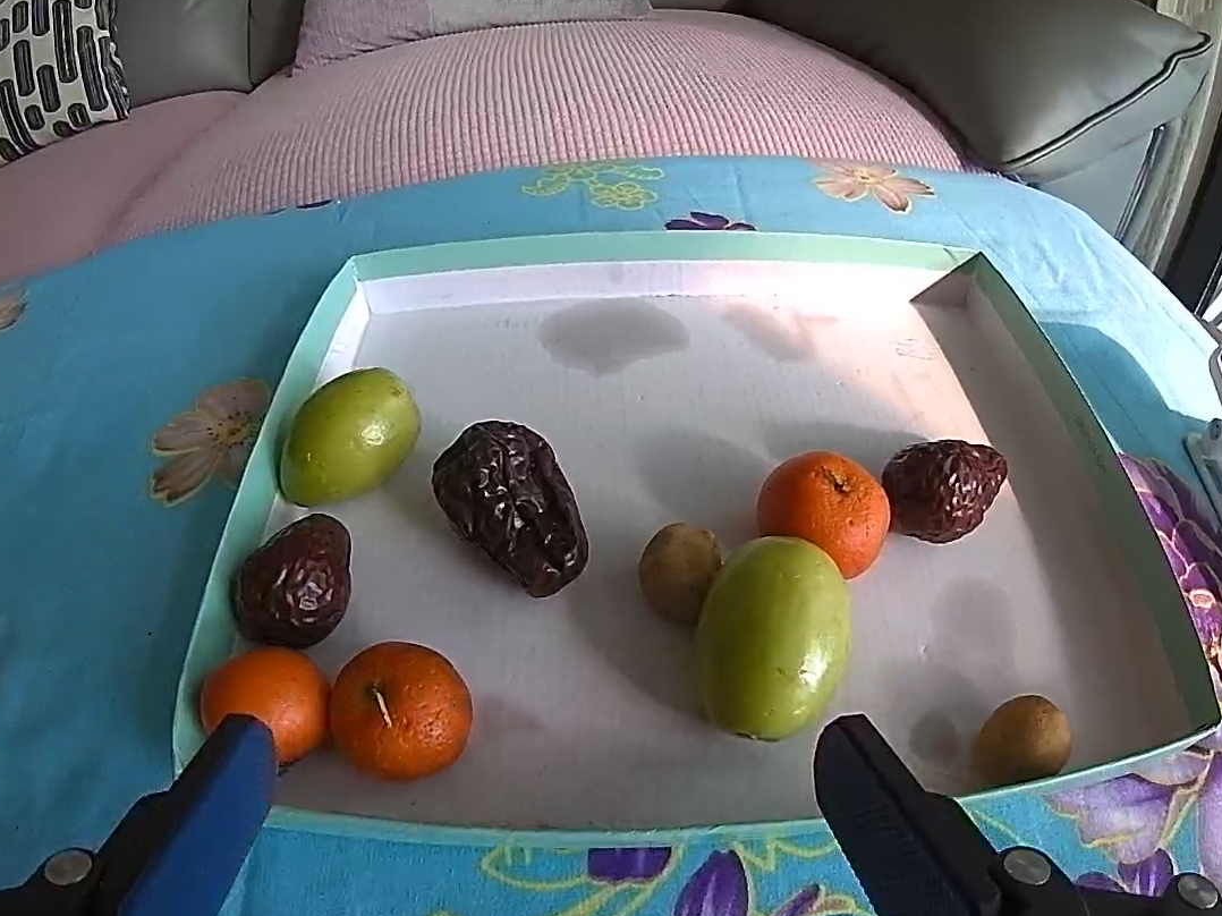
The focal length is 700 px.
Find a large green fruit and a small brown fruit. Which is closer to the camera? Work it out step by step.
Large green fruit: at (773, 637), depth ≈ 15.3 cm
Small brown fruit: at (679, 565), depth ≈ 18.4 cm
Depths: 15.3 < 18.4
Answer: large green fruit
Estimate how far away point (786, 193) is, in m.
0.351
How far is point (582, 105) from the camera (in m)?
0.449
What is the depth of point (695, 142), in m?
0.422
